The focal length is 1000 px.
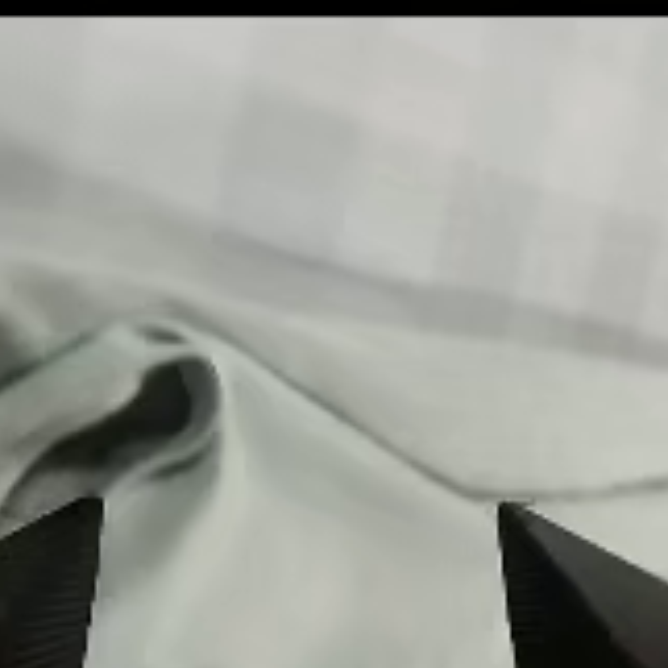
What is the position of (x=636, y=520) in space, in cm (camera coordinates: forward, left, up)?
(38.7, -11.8, -7.3)

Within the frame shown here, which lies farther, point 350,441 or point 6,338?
point 350,441

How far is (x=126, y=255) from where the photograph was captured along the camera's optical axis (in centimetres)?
21.9

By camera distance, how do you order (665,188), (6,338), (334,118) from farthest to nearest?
1. (665,188)
2. (334,118)
3. (6,338)

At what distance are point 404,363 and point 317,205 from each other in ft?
0.18

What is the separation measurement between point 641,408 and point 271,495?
0.574ft

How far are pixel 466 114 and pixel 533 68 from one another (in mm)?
31

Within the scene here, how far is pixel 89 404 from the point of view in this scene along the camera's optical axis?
21.7 cm

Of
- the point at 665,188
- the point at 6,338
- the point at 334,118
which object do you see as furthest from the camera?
the point at 665,188

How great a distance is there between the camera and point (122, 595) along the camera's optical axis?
0.23 metres

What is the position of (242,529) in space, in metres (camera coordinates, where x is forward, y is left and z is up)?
(0.255, 0.024, -0.050)

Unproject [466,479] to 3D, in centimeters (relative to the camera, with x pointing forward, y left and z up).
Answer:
(31.1, -4.2, -4.6)

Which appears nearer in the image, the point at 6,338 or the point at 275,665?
the point at 6,338

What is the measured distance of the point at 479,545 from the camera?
12.74 inches

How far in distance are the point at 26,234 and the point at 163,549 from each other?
0.08 meters

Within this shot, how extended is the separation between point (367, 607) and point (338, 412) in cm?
6.4

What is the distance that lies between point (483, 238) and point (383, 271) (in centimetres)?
4.2

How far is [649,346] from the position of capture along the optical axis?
1.218ft

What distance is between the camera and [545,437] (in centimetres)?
33.7

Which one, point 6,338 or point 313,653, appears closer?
point 6,338

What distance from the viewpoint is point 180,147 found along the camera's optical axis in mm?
225

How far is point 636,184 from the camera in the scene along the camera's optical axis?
1.146ft

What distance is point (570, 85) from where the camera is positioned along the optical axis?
1.032 ft
